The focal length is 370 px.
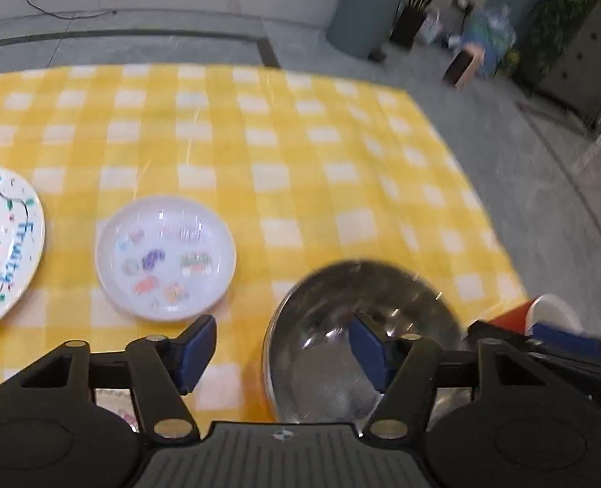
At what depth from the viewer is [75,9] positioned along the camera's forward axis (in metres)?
1.029

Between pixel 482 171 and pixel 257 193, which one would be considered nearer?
pixel 257 193

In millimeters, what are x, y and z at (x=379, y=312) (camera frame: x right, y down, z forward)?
(45, 39, 203)

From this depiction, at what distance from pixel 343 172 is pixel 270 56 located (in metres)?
1.057

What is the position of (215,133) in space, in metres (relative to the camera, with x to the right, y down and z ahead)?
(-0.079, -0.103, 0.330)

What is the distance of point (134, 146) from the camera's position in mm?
292

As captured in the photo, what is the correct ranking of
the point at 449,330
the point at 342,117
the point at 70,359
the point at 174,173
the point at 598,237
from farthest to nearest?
the point at 598,237 → the point at 342,117 → the point at 174,173 → the point at 449,330 → the point at 70,359

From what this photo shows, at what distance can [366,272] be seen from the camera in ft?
0.636

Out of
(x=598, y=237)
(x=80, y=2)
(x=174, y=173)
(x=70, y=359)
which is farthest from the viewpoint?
(x=598, y=237)

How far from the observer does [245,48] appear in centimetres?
118.1

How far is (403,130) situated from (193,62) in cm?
88.4

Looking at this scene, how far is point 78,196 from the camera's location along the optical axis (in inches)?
9.86

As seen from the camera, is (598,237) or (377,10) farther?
(598,237)

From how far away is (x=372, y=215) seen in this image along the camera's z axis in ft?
1.031

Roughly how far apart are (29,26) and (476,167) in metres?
1.785

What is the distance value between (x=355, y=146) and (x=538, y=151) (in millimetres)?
1733

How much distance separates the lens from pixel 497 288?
0.342m

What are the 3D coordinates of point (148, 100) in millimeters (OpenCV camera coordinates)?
(-152, -144, 329)

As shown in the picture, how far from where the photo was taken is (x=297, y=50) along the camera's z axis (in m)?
1.277

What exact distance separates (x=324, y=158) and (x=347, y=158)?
0.072 ft

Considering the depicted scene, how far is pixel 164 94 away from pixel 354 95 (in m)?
0.237

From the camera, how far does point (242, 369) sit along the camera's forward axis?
228 mm

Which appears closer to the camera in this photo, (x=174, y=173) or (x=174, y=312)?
(x=174, y=312)
